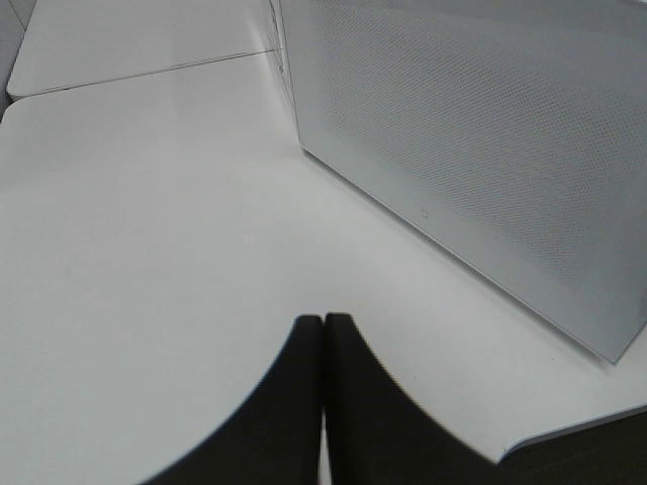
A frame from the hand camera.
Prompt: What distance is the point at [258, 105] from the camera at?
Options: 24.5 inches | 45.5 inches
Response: 24.5 inches

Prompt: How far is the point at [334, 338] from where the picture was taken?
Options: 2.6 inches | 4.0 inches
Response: 4.0 inches

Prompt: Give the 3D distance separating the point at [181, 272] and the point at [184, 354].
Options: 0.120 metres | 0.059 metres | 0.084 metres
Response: 0.084 metres

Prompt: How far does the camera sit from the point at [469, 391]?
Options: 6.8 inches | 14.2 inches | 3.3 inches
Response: 14.2 inches

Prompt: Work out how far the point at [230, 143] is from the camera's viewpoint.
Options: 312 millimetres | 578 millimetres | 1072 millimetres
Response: 578 millimetres

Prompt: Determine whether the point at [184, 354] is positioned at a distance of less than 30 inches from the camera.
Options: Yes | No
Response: Yes

